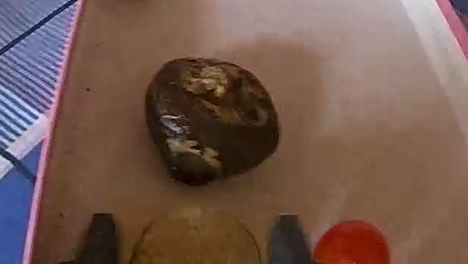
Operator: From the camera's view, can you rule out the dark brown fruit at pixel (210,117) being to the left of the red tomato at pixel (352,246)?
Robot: No
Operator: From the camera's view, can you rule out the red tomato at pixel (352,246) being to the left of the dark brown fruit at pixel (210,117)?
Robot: Yes
